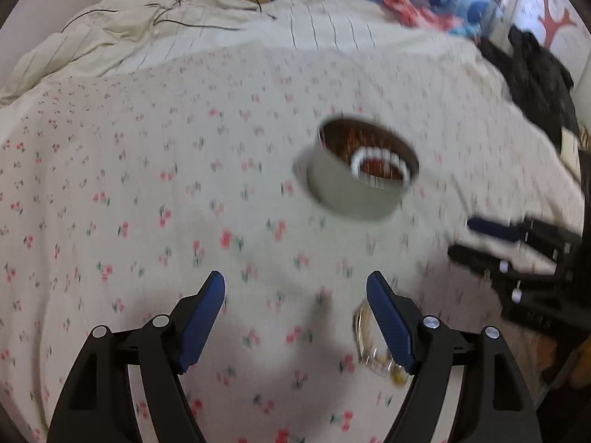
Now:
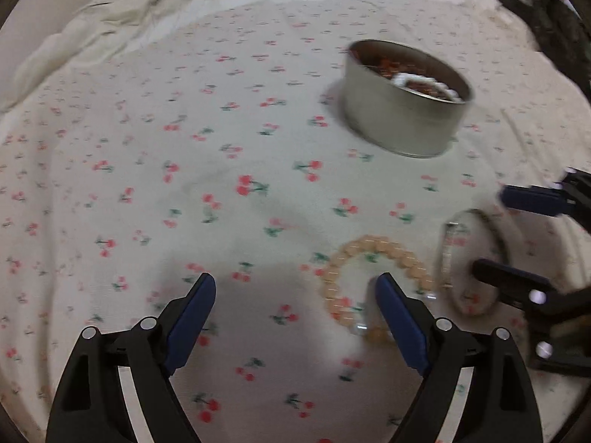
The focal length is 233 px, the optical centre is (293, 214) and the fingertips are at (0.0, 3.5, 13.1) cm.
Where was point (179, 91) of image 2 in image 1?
[171, 139]
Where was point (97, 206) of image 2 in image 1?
[94, 234]
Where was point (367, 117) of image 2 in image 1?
[327, 190]
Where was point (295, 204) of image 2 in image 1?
[264, 258]
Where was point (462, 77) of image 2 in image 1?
[415, 153]
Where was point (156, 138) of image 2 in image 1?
[151, 183]
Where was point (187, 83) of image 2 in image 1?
[179, 132]
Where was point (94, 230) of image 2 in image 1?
[91, 256]
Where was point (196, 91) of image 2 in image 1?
[187, 143]
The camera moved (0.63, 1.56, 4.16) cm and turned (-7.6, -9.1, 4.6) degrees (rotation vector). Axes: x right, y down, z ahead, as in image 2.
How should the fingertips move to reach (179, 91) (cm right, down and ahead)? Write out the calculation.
Same point in image 1: (171, 139)
Lens distortion: too large to triangulate
Estimated depth ≈ 17.5 cm
Right of the camera ≈ -10.6 cm
Down from the camera ≈ -11.3 cm
From the fingertips = (right, down, depth) - fingertips = (-10.6, -11.3, 17.5) - (0.0, 3.5, 13.1) = (-10.6, -14.8, 4.4) cm
Between the fingers? no
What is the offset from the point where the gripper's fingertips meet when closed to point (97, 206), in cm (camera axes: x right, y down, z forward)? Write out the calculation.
Same point in image 1: (94, 234)
Lens distortion: large, but it has little effect on this depth
Without the rotation = (94, 234) rotated by (7.6, 9.1, -4.6) degrees = (152, 215)
Parallax in x = 152 - 97 = 55 px
Pixels from centre = 152 - 293 = -141 px
Depth = (focal length × move right - pixels from centre × move ahead) / parallax = (233 × 0.63 - (-141) × 4.16) / 55 = (146.79 - (-586.56)) / 55 = 733.35 / 55 = 13.3 cm
Right of the camera ≈ -15.2 cm
Down from the camera ≈ -0.6 cm
From the fingertips = (right, down, depth) - fingertips = (-15.2, -0.6, 13.3) - (0.0, 3.5, 13.1) = (-15.2, -4.1, 0.2) cm
Between the fingers? no
